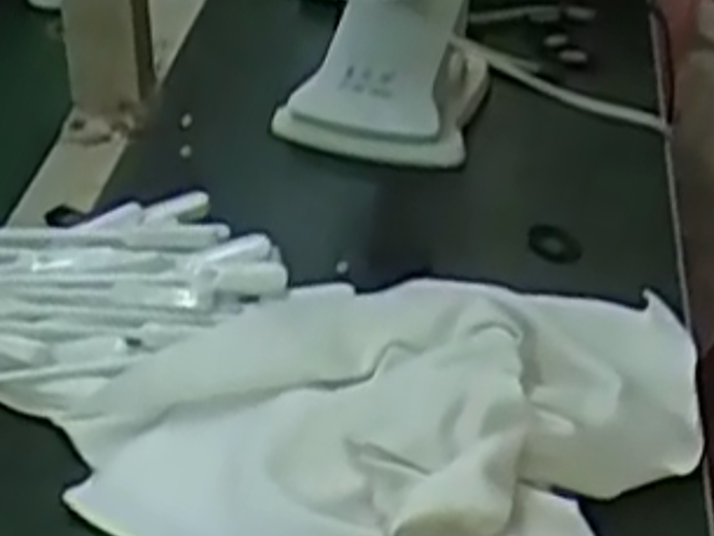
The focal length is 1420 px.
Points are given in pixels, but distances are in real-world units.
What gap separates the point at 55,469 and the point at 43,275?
0.11m

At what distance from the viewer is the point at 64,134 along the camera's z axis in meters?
0.81

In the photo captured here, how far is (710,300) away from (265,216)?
2.065ft

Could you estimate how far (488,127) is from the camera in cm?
79.6

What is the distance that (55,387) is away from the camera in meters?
0.59

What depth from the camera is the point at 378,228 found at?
0.79 m

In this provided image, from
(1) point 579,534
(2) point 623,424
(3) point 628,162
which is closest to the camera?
(1) point 579,534

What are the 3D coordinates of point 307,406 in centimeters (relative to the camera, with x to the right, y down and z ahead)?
(-2.0, 5.6, 57.1)

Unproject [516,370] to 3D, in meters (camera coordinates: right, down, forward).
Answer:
(0.062, 0.040, 0.549)

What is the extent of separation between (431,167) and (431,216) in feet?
0.09

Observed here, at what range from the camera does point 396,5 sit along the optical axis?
731 millimetres

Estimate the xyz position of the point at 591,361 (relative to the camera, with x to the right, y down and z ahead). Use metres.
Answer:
(0.097, 0.039, 0.589)

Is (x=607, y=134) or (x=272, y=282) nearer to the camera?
(x=272, y=282)

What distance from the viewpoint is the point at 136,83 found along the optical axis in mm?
827

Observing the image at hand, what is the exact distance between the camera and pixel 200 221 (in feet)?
2.33

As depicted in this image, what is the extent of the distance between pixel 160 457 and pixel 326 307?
0.12 metres

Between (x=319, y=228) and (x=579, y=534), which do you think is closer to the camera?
(x=579, y=534)

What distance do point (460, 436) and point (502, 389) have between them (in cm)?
3.0

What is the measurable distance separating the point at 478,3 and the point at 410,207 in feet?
0.63

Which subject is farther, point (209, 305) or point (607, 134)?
point (607, 134)

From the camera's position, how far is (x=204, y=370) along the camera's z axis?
0.61m

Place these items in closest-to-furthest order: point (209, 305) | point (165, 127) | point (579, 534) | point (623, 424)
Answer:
point (579, 534)
point (623, 424)
point (209, 305)
point (165, 127)

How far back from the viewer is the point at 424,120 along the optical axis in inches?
30.18
